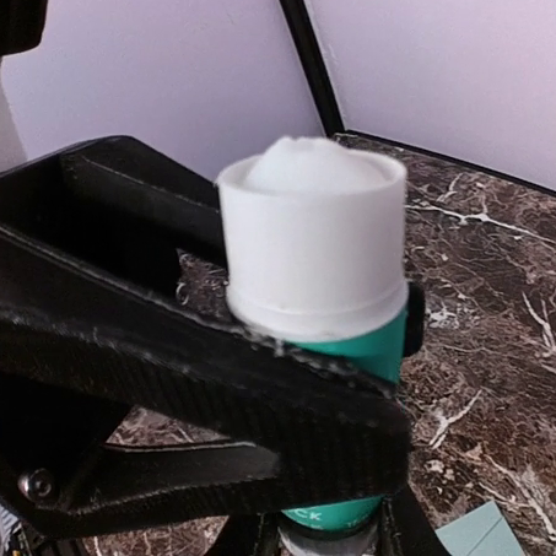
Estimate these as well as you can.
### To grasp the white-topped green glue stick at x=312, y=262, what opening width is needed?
2.2 centimeters

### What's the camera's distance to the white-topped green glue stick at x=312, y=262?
4.7 centimeters

